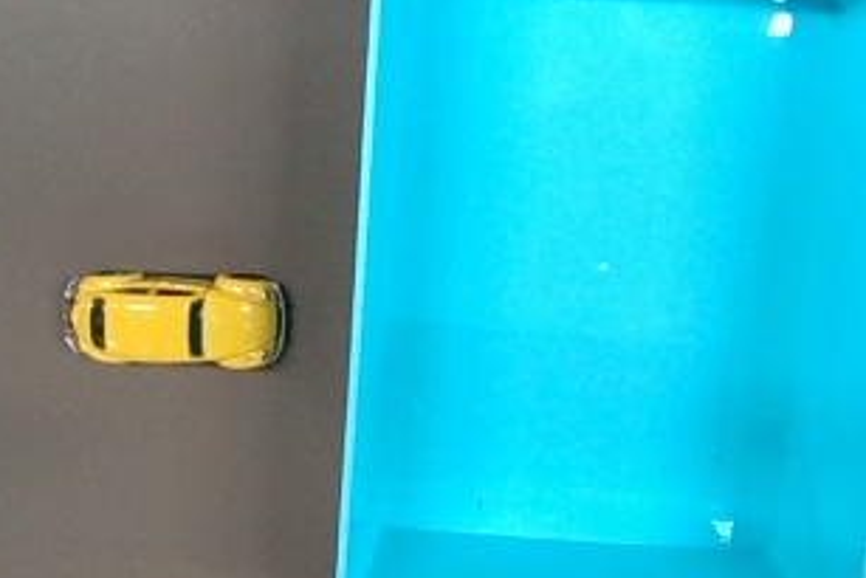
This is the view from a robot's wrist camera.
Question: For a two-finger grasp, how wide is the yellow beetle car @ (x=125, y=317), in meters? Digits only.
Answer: 0.044

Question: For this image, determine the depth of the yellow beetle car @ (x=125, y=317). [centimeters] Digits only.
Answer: 54.3

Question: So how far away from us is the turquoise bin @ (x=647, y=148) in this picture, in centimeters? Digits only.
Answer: 56.1

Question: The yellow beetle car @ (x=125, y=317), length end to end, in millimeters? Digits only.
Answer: 114

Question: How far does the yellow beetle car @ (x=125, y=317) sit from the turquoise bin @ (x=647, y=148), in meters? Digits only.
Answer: 0.277

